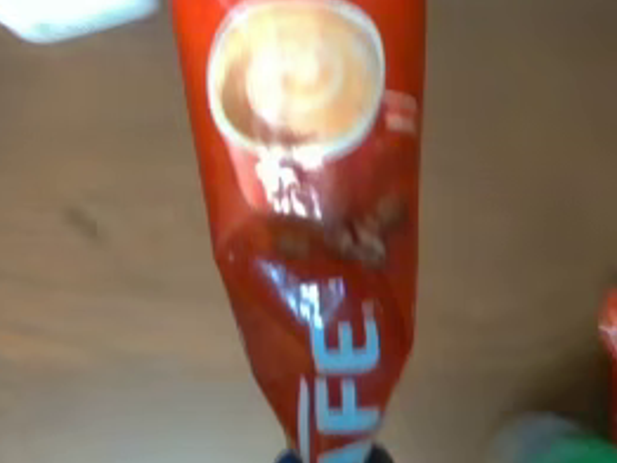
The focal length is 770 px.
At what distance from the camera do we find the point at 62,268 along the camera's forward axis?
458mm

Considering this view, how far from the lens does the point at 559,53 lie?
454mm

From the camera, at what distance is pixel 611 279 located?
438mm

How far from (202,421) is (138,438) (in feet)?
0.13

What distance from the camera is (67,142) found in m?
0.47

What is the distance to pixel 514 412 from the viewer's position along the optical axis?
17.09 inches

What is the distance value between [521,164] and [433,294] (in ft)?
0.30

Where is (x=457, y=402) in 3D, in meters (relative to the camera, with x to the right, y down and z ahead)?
(0.085, 0.098, 0.437)

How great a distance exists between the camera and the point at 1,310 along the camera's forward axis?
0.46m

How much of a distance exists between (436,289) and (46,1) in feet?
0.90

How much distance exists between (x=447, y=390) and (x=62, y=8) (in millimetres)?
311

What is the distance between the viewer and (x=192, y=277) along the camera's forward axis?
453 mm

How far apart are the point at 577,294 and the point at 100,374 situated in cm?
28.1

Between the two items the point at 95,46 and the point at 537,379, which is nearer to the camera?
the point at 537,379

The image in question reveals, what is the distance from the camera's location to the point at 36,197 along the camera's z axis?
1.519ft

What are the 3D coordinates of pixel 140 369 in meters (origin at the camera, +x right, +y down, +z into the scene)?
(-0.098, 0.081, 0.449)

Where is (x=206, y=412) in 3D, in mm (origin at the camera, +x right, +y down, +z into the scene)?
(-58, 104, 444)

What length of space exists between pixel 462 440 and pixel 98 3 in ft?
1.07

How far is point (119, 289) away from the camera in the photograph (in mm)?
454
